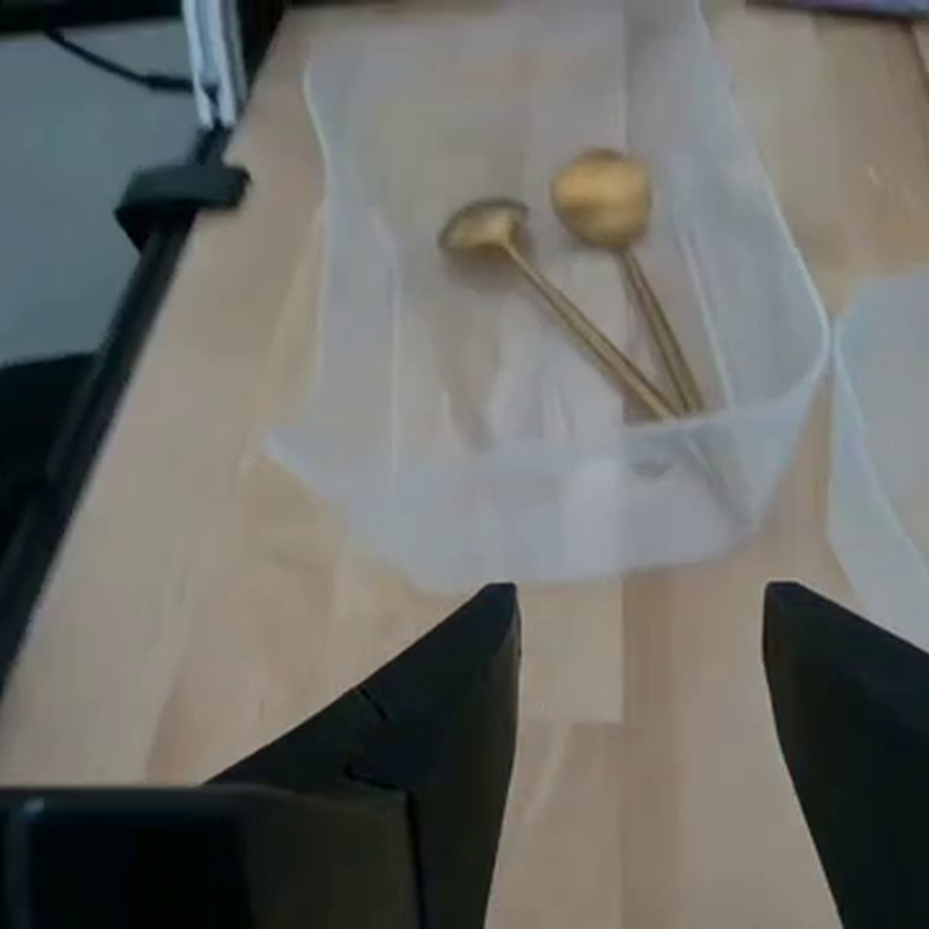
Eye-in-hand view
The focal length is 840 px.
(1) Before grasping the gold spoon at [486, 223], what lateral and vertical alignment move is needed in m? Count right and down as positive.
Solution: (-0.05, -0.03)
(2) Robot self-check: advance 0.19m in gripper direction; still short of the gold spoon at [486, 223]? Yes or no?
Solution: yes
